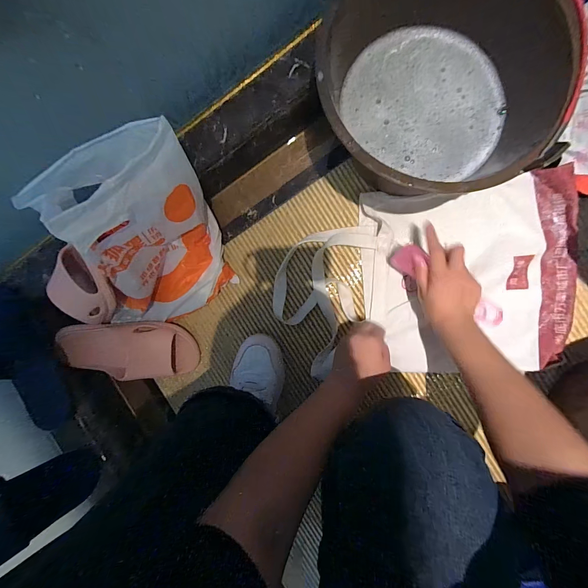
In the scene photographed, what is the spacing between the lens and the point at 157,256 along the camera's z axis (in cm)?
49.0

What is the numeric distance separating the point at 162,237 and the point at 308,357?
1.071 ft

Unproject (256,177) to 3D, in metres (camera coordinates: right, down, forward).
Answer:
(-0.072, -0.223, 0.570)

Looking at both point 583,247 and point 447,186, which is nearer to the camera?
point 447,186

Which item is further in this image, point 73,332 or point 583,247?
point 73,332

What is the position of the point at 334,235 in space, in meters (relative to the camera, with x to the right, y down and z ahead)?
(0.072, -0.105, 0.529)

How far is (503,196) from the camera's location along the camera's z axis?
0.493 m

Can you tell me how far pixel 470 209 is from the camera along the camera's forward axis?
0.502 metres

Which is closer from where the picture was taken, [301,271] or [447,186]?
[447,186]

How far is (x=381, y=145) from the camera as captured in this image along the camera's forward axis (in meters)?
0.433

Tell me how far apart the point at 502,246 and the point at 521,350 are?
17.9 centimetres

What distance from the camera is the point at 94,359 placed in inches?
23.65

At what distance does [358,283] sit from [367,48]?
0.352 m

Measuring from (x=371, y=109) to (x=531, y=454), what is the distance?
468 mm

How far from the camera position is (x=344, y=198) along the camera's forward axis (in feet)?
1.740

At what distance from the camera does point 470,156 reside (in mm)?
419

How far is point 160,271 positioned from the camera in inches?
20.79

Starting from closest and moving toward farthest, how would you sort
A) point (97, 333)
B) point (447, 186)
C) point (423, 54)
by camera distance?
point (447, 186) < point (423, 54) < point (97, 333)

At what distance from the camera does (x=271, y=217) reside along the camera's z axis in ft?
1.794

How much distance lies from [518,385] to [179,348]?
536 millimetres

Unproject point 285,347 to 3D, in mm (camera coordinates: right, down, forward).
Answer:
(-16, 103, 572)

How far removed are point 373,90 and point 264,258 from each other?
31.3cm

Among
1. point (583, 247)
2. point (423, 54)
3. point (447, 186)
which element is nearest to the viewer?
point (447, 186)
